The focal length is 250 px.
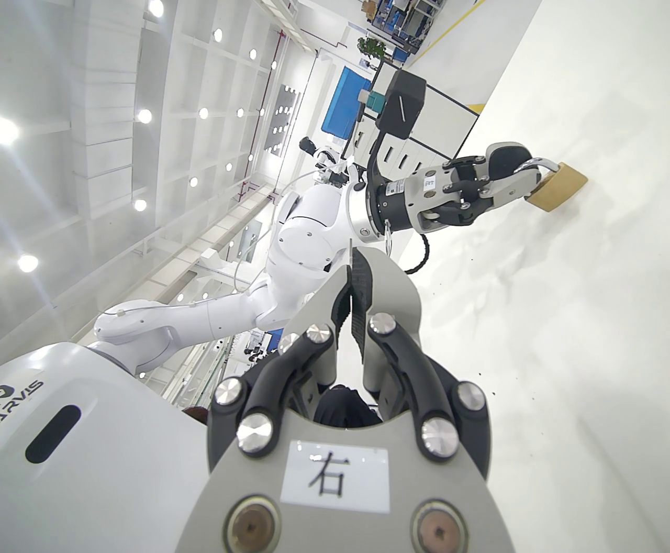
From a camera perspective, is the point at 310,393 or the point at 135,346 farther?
the point at 135,346

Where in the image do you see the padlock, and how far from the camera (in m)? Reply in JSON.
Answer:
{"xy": [559, 187], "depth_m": 0.223}

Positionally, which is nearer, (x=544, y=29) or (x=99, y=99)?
(x=544, y=29)

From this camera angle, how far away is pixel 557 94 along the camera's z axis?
277 mm

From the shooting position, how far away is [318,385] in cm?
8.7

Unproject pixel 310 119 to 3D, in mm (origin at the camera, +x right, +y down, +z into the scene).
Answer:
(-549, -3233, 5515)

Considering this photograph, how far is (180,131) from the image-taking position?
12.341 feet

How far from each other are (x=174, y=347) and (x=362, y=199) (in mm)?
456

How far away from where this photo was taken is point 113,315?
0.426m

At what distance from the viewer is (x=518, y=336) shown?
232 mm

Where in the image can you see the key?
(350, 246)

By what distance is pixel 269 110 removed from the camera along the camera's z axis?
18.048ft

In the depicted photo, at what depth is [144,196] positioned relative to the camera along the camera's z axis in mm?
3712

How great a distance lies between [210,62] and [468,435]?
17.194 ft

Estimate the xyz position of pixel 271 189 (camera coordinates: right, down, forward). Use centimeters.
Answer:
(-152.6, -179.6, 598.8)

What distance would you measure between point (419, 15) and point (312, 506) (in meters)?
6.370

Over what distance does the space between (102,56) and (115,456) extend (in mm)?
3874

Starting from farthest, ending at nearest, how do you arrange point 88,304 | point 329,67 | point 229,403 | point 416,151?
point 329,67
point 88,304
point 416,151
point 229,403

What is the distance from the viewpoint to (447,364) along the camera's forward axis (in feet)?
1.037
